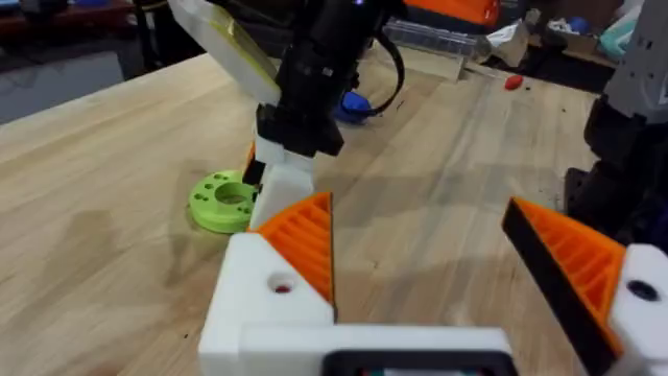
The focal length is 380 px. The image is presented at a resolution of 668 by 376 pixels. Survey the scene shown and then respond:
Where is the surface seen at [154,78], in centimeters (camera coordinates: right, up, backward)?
(-31.1, 20.0, -67.2)

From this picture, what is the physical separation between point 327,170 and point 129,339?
293 mm

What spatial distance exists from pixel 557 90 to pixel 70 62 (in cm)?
154.2

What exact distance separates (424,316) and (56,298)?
1.027ft

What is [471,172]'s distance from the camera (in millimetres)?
532

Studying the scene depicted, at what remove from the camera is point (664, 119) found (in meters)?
0.35

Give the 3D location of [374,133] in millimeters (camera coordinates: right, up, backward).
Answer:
(67, 92, -594)

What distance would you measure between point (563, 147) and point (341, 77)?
0.49 m

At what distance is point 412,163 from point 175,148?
0.32 meters

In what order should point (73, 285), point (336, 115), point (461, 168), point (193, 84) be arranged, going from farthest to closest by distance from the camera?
1. point (193, 84)
2. point (336, 115)
3. point (461, 168)
4. point (73, 285)

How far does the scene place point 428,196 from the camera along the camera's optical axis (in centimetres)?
47.8

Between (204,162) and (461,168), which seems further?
(461,168)

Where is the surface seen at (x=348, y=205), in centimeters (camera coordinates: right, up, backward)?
(2.0, -1.6, -44.9)

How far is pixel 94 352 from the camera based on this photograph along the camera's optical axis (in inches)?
11.19

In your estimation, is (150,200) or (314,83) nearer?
(314,83)

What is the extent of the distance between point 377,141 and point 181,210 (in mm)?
299

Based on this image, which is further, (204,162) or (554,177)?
(554,177)

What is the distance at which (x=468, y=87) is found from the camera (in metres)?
0.79

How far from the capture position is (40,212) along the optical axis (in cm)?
39.2

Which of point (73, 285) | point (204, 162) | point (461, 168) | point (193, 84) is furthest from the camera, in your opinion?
point (193, 84)

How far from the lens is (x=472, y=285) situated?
14.66 inches

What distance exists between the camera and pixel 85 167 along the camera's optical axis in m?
0.46

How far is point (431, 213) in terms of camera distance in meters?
0.45
